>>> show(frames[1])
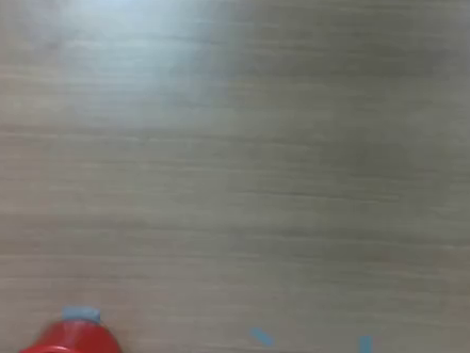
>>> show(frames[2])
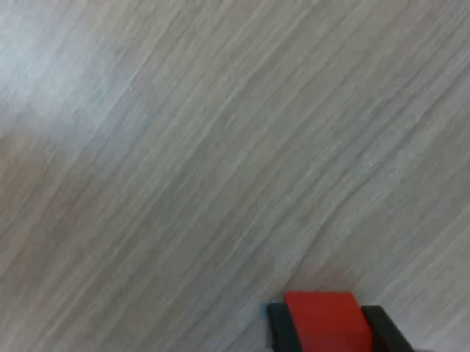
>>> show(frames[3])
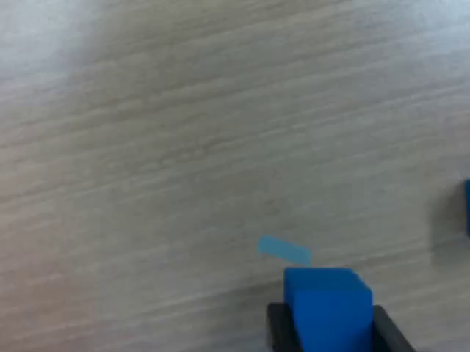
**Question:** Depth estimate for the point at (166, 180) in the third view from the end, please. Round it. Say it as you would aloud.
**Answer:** fifty-six centimetres

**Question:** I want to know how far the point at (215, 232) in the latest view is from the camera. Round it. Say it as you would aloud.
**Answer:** nineteen centimetres

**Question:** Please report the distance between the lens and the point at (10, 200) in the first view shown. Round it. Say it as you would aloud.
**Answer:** fifty-seven centimetres

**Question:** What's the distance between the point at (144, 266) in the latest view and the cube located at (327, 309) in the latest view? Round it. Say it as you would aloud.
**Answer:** eight centimetres

